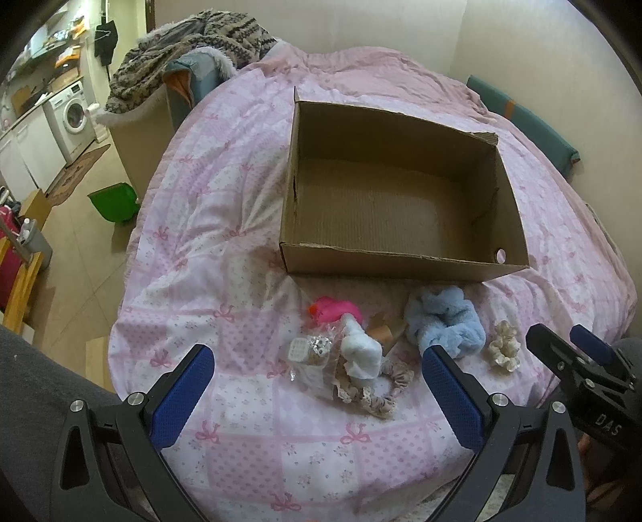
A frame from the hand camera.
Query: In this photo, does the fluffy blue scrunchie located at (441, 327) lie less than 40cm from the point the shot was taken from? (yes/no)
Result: yes
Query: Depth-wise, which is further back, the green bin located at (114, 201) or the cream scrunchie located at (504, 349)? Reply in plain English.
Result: The farther one is the green bin.
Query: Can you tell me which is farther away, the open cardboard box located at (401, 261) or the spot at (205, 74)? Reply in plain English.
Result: The spot at (205, 74) is more distant.
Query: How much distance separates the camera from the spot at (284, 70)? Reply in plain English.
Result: Maybe 80.0cm.
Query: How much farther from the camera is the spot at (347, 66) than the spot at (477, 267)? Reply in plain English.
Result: The gap is 80.3cm.
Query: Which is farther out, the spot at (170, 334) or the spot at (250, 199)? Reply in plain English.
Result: I think the spot at (250, 199).
